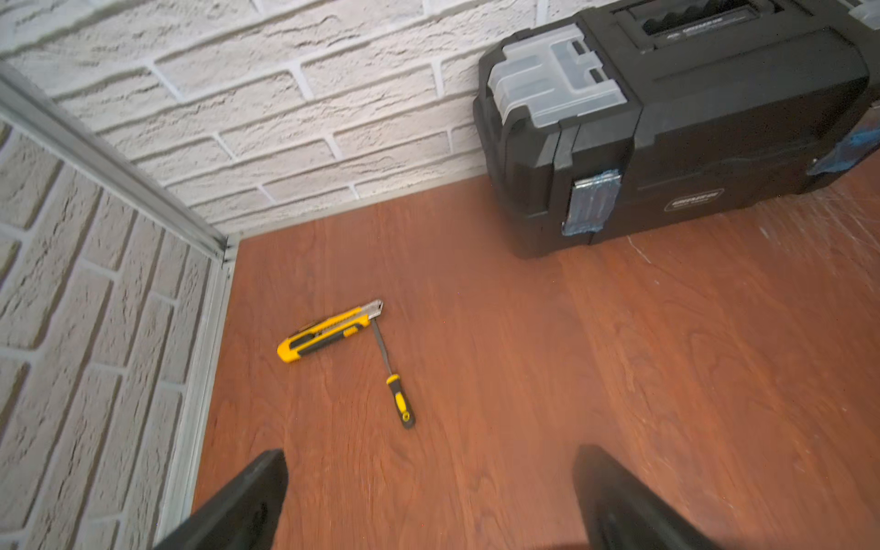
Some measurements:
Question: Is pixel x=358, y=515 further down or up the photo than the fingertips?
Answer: down

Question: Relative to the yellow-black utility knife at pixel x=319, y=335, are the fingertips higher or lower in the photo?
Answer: lower

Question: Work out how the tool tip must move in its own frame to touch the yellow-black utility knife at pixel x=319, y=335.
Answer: left 16.2 cm; down 17.4 cm; forward 29.0 cm

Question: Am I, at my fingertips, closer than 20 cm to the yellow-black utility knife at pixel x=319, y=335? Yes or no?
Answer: no

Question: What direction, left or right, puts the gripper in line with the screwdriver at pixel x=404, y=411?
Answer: left

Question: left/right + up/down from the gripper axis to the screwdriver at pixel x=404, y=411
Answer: left 3.6 cm; down 21.5 cm

